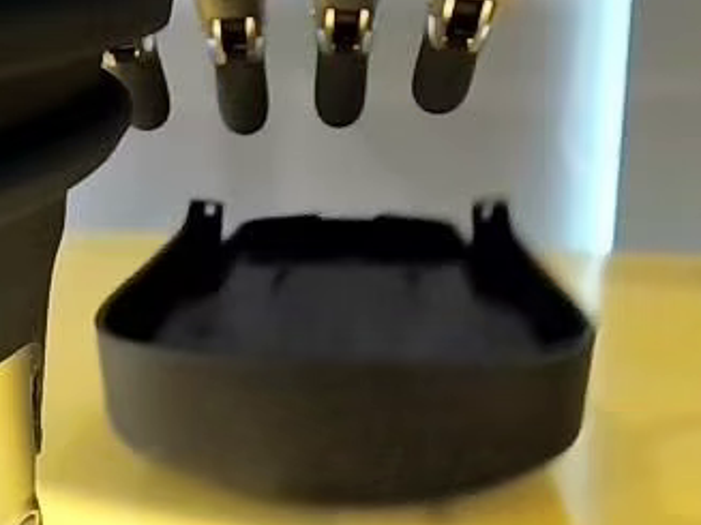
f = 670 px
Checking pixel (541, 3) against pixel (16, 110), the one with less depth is pixel (16, 110).
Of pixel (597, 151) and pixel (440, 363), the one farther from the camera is pixel (597, 151).
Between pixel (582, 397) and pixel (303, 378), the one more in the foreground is pixel (303, 378).
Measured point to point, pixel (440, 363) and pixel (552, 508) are 5.9 centimeters apart.
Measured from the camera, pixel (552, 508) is 20.6 centimeters away.
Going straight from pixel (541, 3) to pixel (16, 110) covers 61.1 centimeters.
